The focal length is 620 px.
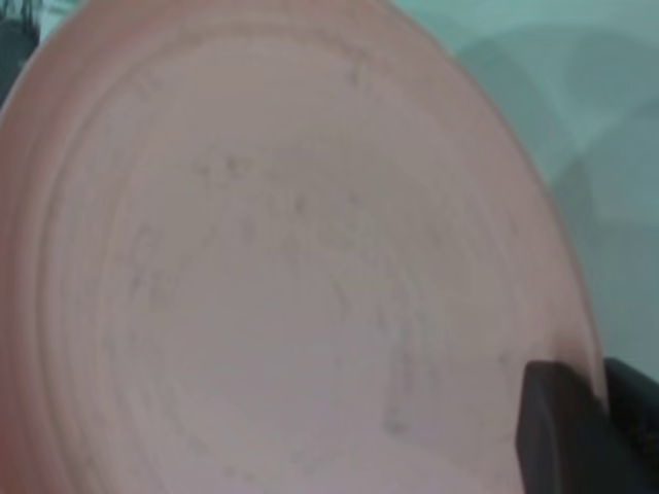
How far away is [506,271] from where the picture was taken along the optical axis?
0.128 m

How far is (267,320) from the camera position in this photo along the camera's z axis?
0.159 metres

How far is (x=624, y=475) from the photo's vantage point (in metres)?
0.085

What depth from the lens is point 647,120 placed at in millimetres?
175

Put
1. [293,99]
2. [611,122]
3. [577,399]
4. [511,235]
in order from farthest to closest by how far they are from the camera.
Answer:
[611,122], [293,99], [511,235], [577,399]

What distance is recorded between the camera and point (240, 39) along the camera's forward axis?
0.156 meters

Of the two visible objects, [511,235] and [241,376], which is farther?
[241,376]

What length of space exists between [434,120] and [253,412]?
8.6cm

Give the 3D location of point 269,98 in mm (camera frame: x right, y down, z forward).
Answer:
(-14, -38, 156)

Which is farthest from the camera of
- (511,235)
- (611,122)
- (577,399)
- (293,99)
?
(611,122)

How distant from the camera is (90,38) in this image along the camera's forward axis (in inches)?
6.73

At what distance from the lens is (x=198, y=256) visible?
16.9 centimetres

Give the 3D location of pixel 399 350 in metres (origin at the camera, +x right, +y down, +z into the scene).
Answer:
(0.017, 0.022, 0.142)

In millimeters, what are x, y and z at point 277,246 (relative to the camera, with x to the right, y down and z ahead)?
(-12, -1, 157)

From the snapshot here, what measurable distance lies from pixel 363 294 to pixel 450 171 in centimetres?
3.4

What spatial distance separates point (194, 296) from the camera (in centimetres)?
17.0

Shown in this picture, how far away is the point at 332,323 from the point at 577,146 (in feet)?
0.324

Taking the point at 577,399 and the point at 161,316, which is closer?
the point at 577,399

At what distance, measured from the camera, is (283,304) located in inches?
6.16

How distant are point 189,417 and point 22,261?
7.4cm

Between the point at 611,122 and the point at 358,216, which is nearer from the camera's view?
the point at 358,216

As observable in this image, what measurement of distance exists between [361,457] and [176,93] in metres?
0.105
